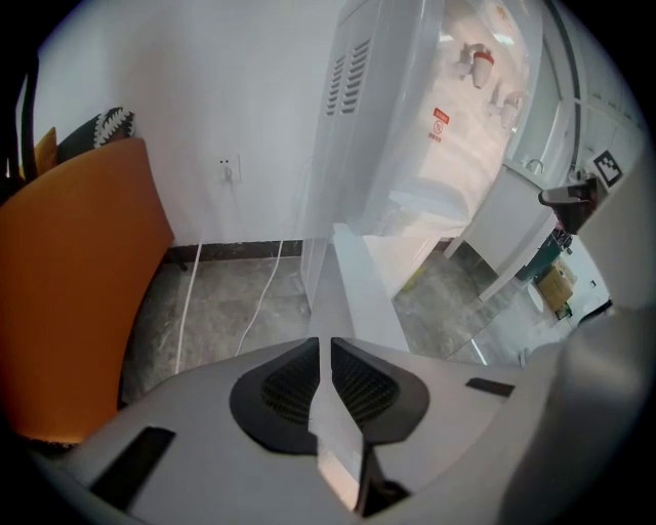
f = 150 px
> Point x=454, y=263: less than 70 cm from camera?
No.
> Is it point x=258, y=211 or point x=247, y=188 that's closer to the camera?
Point x=247, y=188.
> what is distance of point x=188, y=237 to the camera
51.8 cm.
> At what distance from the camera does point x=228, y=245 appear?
60.2 cm.
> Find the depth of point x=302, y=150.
42.0 cm.
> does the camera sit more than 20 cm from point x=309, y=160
Yes.
